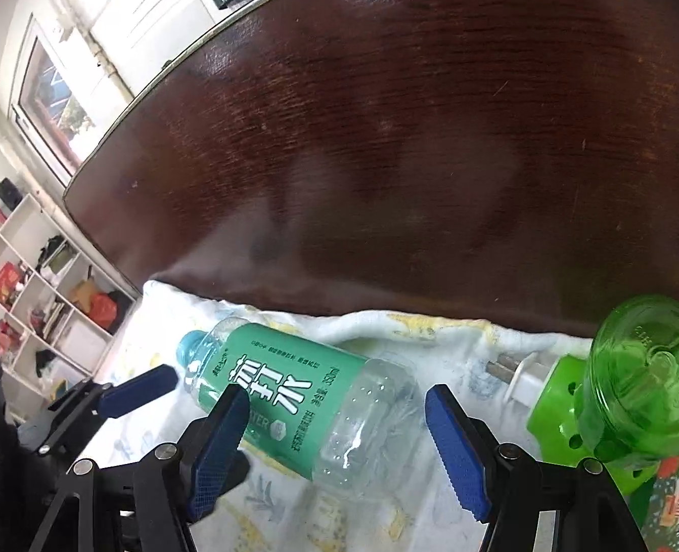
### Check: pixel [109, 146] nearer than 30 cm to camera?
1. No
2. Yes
2

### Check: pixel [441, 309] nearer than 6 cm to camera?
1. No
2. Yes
1

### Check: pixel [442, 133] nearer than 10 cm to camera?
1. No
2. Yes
2

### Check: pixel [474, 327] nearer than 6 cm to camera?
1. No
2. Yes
1

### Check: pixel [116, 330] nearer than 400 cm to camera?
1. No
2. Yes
2

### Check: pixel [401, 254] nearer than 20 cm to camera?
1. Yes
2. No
1

